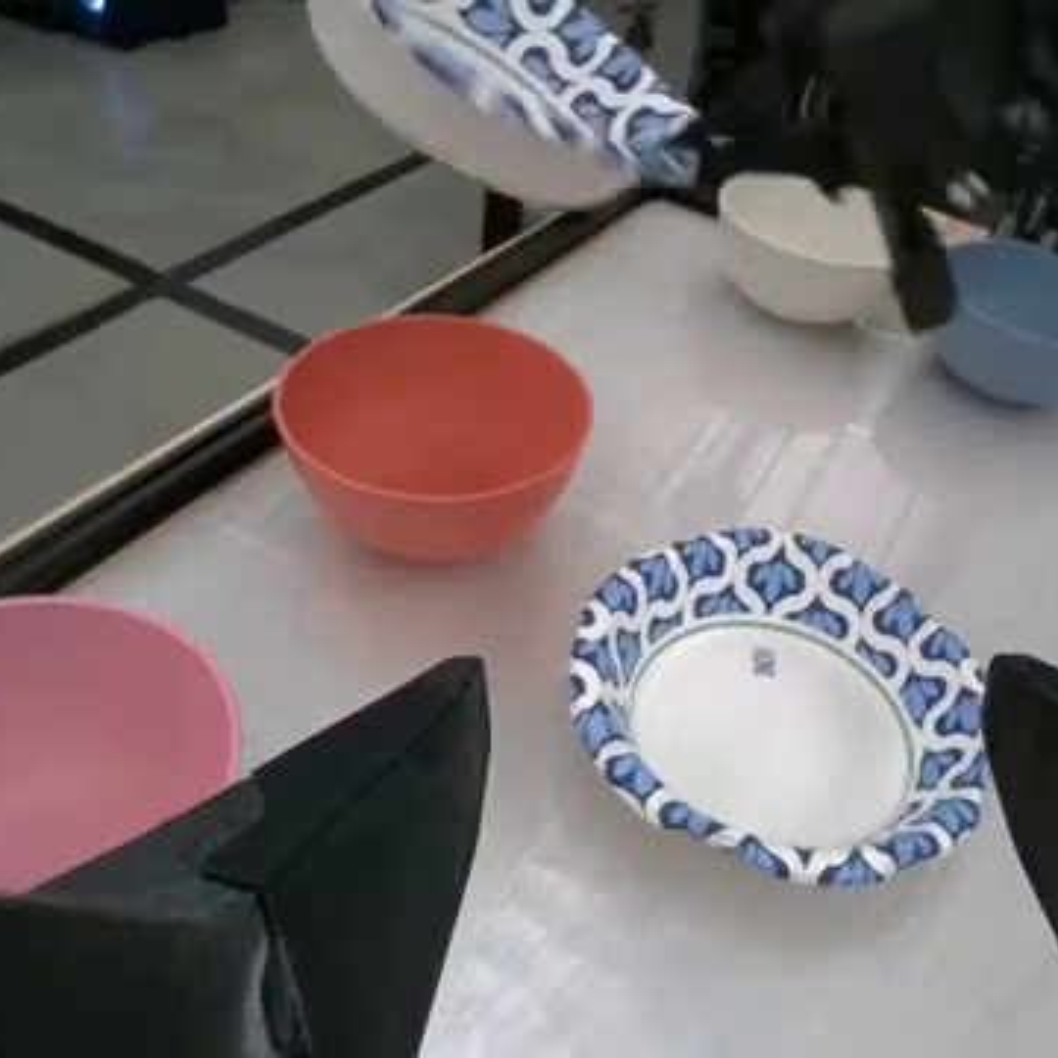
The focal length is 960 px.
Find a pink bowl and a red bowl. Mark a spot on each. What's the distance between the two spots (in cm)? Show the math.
Pink bowl: at (16, 730), depth ≈ 33.9 cm
Red bowl: at (436, 409), depth ≈ 52.2 cm
Difference across the image ≈ 17.8 cm
Depth difference = 52.2 - 33.9 = 18.3 cm
Straight-line distance = √(difference across the image² + depth difference²) = √(17.8² + 18.3²) = 25.5 cm
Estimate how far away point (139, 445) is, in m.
1.893
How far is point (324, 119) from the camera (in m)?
3.237
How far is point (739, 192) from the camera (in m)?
0.774
